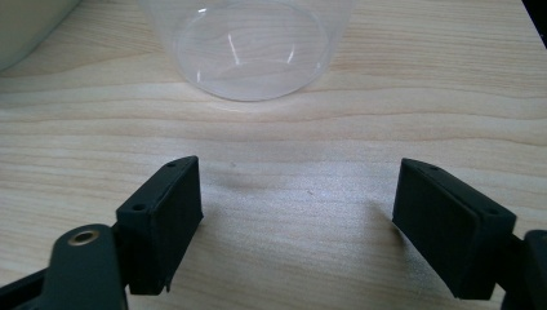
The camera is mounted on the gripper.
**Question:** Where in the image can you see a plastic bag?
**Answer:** I'd need a view that shows the plastic bag, and this one doesn't.

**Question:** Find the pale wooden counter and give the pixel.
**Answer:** (x=412, y=97)

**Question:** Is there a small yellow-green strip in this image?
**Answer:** no

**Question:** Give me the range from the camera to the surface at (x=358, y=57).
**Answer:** It's 5.9 inches away.

